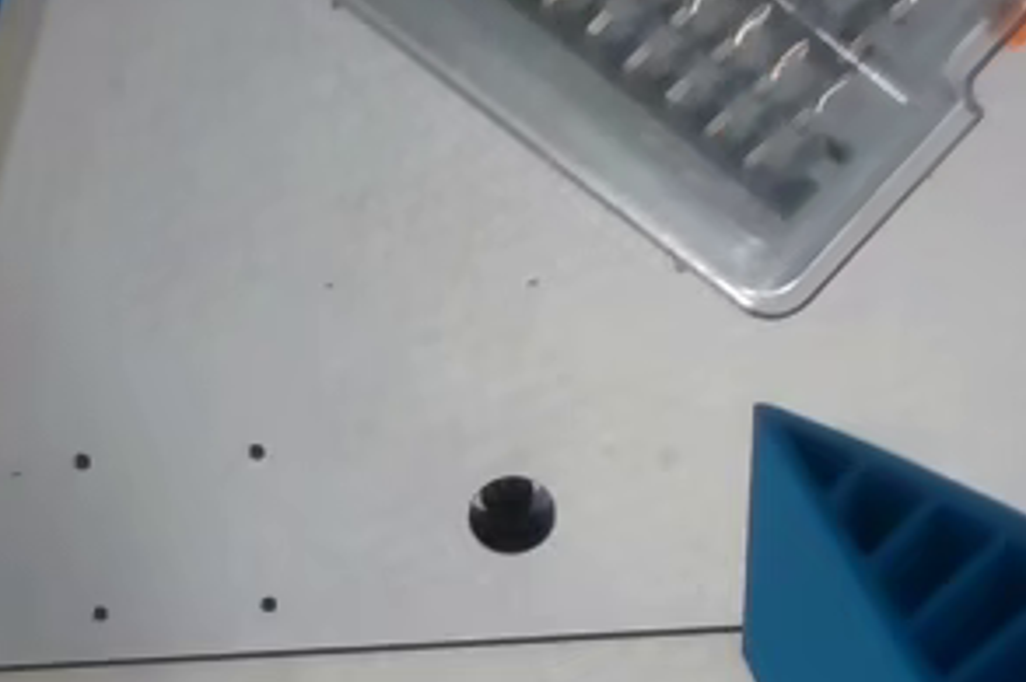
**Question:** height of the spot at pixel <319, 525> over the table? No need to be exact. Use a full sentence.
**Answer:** Measured up from the table, the spot at pixel <319, 525> is at 0cm.

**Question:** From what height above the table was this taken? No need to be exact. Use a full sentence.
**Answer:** The camera is 39cm above the table.

